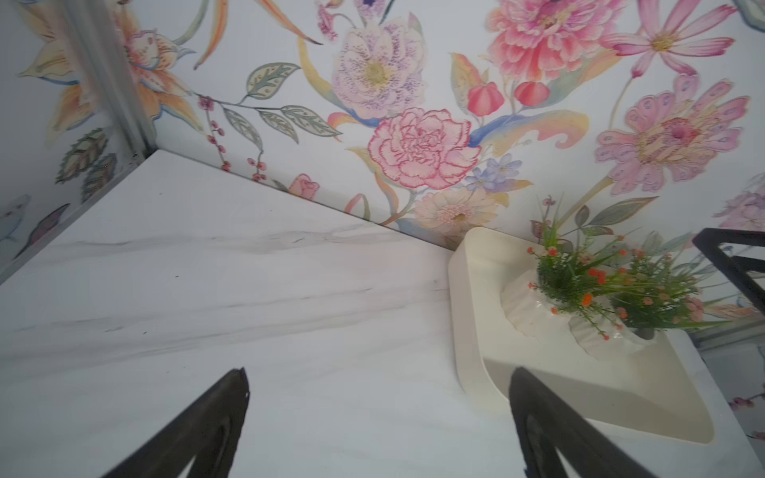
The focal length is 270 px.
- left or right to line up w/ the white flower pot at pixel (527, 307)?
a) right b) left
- a) right
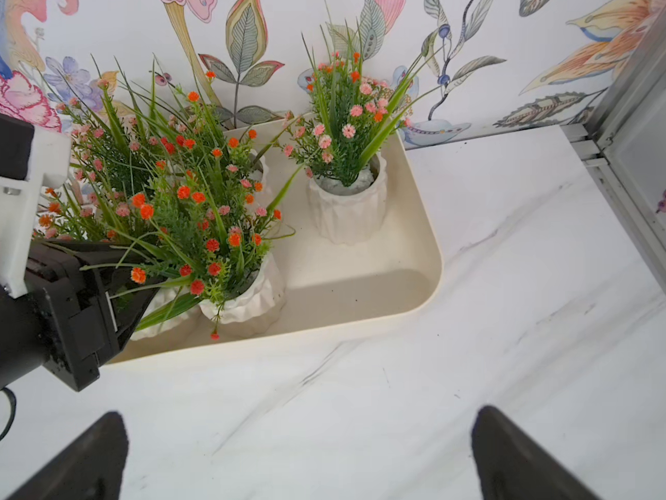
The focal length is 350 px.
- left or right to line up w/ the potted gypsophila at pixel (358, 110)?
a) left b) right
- b) right
